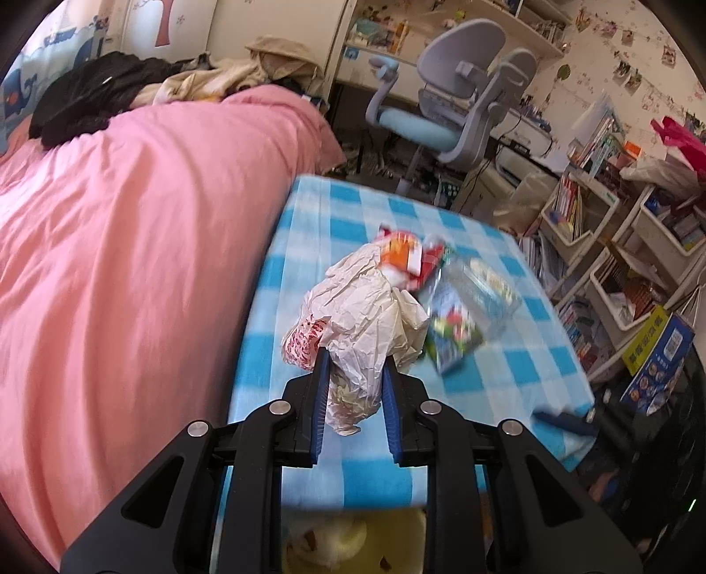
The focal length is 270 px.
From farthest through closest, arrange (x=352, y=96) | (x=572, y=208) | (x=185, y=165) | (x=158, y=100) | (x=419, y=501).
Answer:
(x=352, y=96) → (x=572, y=208) → (x=158, y=100) → (x=185, y=165) → (x=419, y=501)

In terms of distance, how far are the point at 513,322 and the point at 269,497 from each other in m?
0.41

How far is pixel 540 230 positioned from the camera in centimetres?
96.3

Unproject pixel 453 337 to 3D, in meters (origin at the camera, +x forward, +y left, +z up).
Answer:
(0.244, -0.097, -0.047)

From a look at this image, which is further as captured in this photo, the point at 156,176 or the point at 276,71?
the point at 276,71

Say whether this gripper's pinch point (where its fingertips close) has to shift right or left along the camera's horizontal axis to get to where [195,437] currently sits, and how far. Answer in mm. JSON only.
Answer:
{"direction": "left", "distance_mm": 42}

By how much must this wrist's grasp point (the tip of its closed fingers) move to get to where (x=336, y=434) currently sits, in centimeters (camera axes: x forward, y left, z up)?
(6.2, 1.2, -8.0)

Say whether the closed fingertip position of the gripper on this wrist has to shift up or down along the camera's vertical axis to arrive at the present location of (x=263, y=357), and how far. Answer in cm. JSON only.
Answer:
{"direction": "down", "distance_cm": 2.5}

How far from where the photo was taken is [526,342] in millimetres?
335

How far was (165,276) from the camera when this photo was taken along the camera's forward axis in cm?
19.4

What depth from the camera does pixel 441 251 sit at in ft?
0.91

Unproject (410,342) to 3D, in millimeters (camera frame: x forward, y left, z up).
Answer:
(115, -26, -24)

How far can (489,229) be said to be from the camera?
0.55 m

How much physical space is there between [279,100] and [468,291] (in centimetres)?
69.5

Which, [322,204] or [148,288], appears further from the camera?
[322,204]

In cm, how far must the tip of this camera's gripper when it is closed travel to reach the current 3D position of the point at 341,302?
3.2

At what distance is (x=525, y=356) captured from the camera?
31.3 cm

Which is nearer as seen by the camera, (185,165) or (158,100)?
(185,165)

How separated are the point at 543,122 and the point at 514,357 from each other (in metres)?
1.66

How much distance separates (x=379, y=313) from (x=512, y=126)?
1527 mm

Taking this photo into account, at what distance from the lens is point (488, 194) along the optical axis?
1.17 metres

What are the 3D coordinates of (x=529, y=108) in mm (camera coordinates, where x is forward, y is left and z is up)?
(1181, -1150, 1155)

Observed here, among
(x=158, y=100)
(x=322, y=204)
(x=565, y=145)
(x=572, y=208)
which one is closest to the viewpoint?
(x=322, y=204)

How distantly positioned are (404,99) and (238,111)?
2.917 ft

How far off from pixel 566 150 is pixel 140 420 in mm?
1778

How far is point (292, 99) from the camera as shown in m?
0.64

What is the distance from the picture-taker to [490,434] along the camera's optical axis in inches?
2.59
